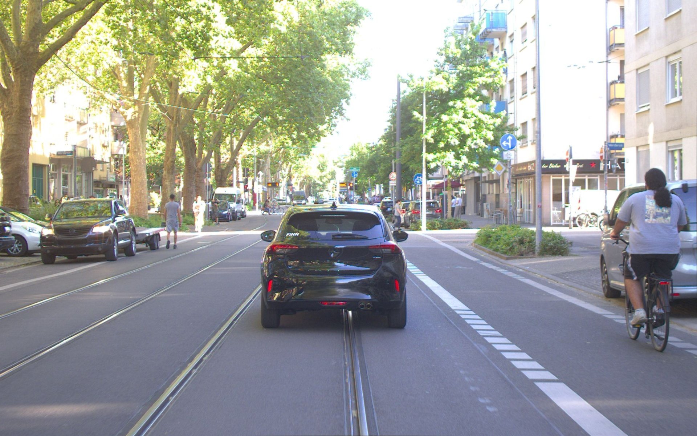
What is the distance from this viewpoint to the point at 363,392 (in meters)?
10.0

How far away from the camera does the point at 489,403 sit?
9448mm

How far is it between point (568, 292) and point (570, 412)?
12.9 metres

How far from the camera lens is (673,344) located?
13.2 metres

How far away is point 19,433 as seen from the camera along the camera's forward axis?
8154mm

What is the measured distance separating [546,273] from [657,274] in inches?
588

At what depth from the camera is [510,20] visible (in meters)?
77.4

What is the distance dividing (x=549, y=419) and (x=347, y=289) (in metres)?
4.91

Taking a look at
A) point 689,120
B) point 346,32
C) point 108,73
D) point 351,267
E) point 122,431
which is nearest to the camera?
point 122,431

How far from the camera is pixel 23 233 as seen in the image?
35.7m

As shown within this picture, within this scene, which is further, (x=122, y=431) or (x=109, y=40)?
(x=109, y=40)

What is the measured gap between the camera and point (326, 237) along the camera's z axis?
1379cm

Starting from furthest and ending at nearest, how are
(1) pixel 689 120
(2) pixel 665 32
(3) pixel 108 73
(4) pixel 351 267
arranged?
1. (3) pixel 108 73
2. (2) pixel 665 32
3. (1) pixel 689 120
4. (4) pixel 351 267

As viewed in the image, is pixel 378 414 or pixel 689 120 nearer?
pixel 378 414

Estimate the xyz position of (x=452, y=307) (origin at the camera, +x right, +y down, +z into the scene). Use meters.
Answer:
(1.53, 1.34, 17.88)

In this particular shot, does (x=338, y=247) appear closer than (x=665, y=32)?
Yes

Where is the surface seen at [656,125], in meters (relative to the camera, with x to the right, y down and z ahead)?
(10.76, -3.01, 43.14)

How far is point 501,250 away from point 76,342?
82.7 feet

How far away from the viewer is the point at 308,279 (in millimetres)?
13681

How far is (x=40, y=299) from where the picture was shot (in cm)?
1921

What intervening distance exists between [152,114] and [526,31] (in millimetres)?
22437

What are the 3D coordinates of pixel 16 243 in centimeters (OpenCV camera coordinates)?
(-884, 79, 3337)

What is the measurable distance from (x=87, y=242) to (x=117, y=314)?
1594 cm
